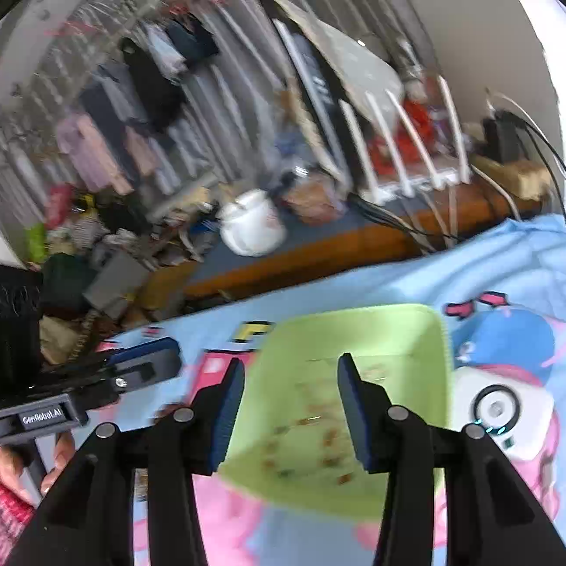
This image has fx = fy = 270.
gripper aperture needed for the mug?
3.9 in
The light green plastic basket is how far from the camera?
8.1 in
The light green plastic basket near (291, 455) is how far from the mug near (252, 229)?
12.8 in
